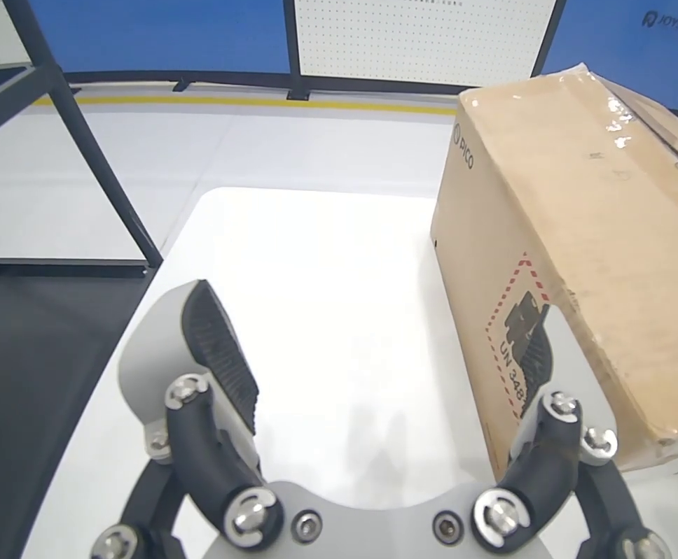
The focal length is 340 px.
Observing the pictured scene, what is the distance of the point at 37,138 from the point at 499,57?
2.623 m

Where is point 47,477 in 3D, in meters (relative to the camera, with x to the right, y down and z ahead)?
(-0.372, 0.252, 0.432)

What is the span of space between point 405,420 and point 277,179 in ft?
4.864

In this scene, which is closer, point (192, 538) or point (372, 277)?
point (192, 538)

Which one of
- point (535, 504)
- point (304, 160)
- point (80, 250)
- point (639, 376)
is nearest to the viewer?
point (535, 504)

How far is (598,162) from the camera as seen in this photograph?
19.8cm

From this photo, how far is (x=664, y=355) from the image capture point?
11.8 centimetres

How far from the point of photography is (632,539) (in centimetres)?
5.5

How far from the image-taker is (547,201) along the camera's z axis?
0.612 ft

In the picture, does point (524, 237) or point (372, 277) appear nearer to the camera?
point (524, 237)

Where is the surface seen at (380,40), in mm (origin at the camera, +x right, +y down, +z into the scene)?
(239, -1408, 1963)

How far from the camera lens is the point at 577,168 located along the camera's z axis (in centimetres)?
19.8

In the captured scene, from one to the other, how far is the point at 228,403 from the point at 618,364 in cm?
14.6

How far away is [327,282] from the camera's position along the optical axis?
370mm

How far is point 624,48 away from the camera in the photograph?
1827 mm

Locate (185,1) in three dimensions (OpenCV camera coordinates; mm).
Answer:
(-843, -1515, 1877)

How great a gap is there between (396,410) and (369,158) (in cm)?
164.3

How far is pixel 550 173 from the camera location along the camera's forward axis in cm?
20.1

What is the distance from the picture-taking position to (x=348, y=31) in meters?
1.940

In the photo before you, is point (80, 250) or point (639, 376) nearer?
point (639, 376)

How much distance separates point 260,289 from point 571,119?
0.318 metres

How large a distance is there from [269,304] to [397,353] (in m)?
0.140

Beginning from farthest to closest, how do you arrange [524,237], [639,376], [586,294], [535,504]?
[524,237]
[586,294]
[639,376]
[535,504]
